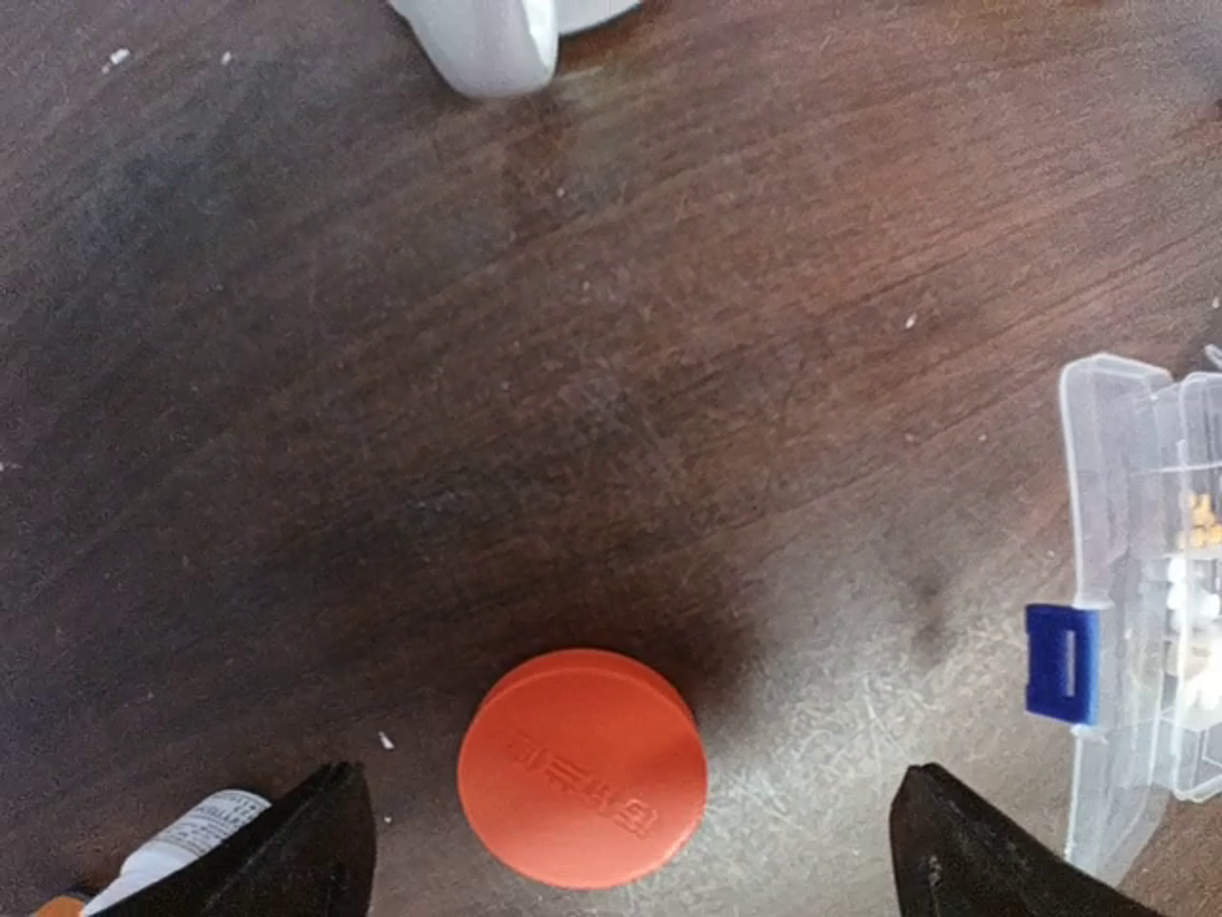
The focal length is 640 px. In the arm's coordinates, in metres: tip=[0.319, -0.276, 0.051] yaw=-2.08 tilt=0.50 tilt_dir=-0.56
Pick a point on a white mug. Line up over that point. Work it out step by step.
White mug: pixel (493, 48)
Going straight down, the gripper lands at: (631, 756)
Offset right in the picture: about -0.024 m
Offset up in the picture: about 0.124 m
Picture right, in the arm's axes = (cos(yaw), sin(yaw)) = (cos(-2.08), sin(-2.08)) = (-0.487, -0.873)
Picture up, in the arm's axes = (-sin(yaw), cos(yaw)) = (0.873, -0.487)
Move = offset right * picture right + offset up * picture up = -0.024 * (-0.487, -0.873) + 0.124 * (0.873, -0.487) = (0.120, -0.039) m
Goal = tip + move = (0.319, -0.276) + (0.120, -0.039) = (0.439, -0.315) m
Distance to move = sqrt(0.120^2 + (-0.039)^2) = 0.126 m
Lined up already (within 0.02 m)? 0.126 >= 0.02, so no
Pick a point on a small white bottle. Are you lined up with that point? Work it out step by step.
Small white bottle: pixel (226, 810)
Going straight down, the gripper lands at: (631, 756)
Offset right in the picture: about -0.099 m
Offset up in the picture: about -0.026 m
Picture right, in the arm's axes = (cos(yaw), sin(yaw)) = (cos(-2.08), sin(-2.08)) = (-0.487, -0.873)
Picture up, in the arm's axes = (-sin(yaw), cos(yaw)) = (0.873, -0.487)
Move = offset right * picture right + offset up * picture up = -0.099 * (-0.487, -0.873) + (-0.026) * (0.873, -0.487) = (0.026, 0.099) m
Goal = tip + move = (0.319, -0.276) + (0.026, 0.099) = (0.345, -0.177) m
Distance to move = sqrt(0.026^2 + 0.099^2) = 0.102 m
Lined up (within 0.02 m)? 0.102 >= 0.02, so no
